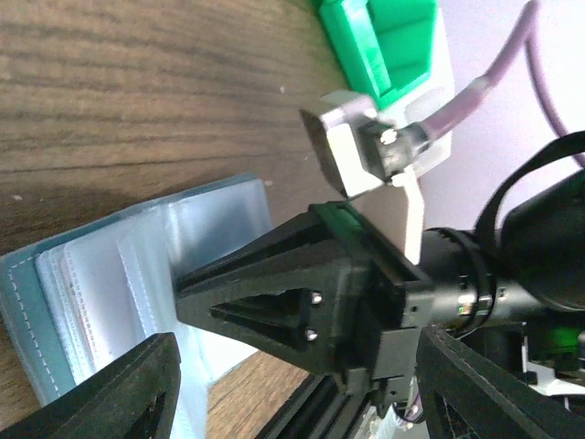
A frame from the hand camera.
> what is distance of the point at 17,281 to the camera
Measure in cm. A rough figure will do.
11 cm or so.
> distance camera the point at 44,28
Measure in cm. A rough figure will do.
Around 14 cm.
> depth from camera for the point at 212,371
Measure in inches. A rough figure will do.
7 in, roughly.
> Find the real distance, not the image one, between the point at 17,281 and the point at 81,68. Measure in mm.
~90 mm
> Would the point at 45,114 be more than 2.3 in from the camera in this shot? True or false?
true
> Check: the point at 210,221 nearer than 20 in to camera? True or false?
true
